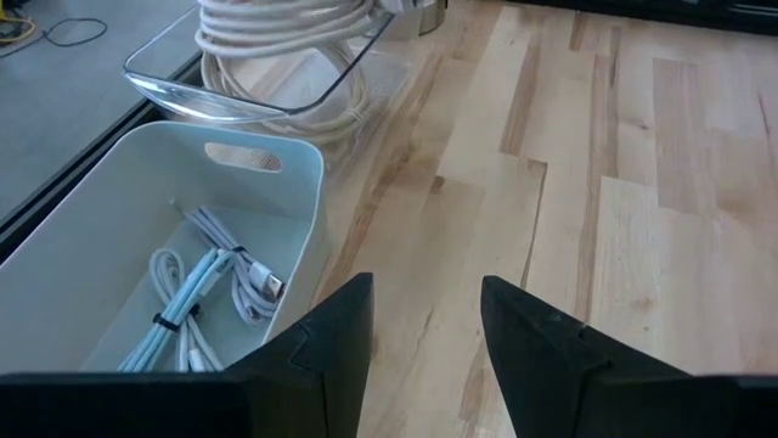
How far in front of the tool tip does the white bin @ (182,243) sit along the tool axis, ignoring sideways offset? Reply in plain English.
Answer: Depth-wise, along the approach, the white bin @ (182,243) lies in front of the fingers by 6.7 in.
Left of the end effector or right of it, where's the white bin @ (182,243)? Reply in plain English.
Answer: To line up with the white bin @ (182,243), the gripper must shift left.
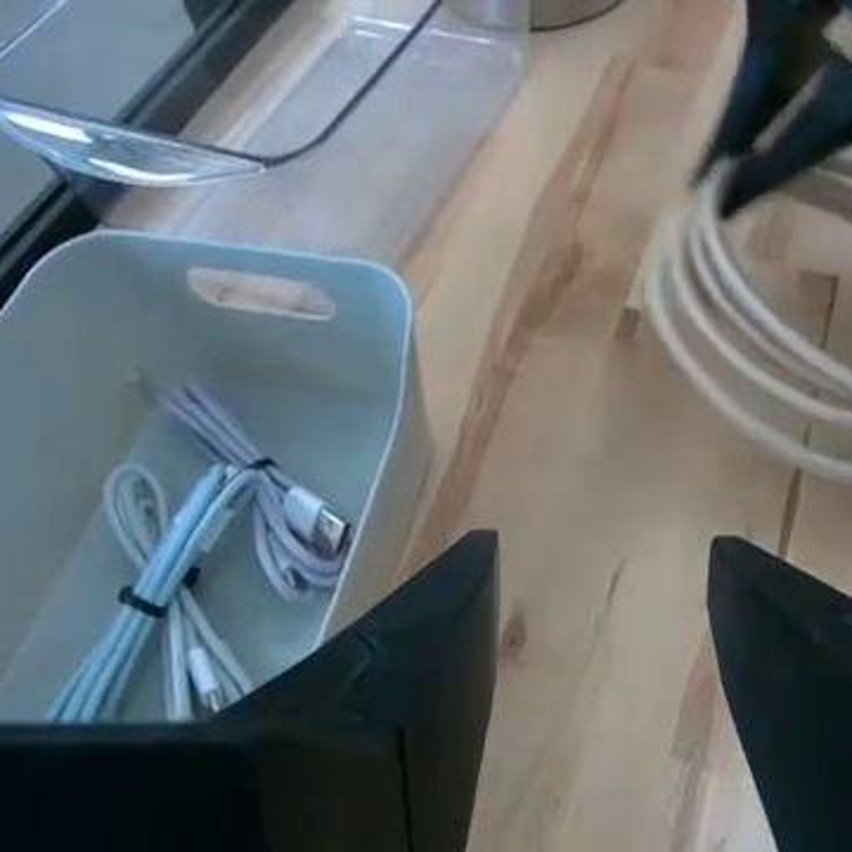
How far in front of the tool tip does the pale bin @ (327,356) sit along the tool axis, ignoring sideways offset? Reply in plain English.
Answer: Depth-wise, along the approach, the pale bin @ (327,356) lies in front of the fingers by 7.4 in.
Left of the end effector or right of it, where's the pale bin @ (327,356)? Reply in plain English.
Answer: To line up with the pale bin @ (327,356), the gripper must shift left.
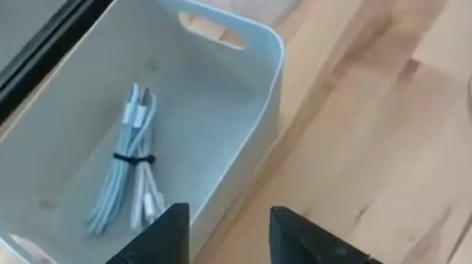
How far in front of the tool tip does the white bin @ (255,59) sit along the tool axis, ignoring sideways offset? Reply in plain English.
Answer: Depth-wise, along the approach, the white bin @ (255,59) lies in front of the fingers by 7.6 in.
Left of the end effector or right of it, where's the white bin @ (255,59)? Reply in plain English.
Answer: To line up with the white bin @ (255,59), the gripper must shift right.
